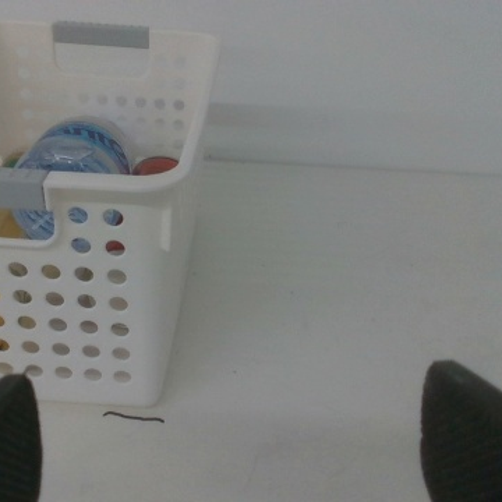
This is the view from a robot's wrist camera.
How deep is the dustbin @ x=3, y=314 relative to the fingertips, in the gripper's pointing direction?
164 mm
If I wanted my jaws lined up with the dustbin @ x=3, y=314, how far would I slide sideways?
101 mm left
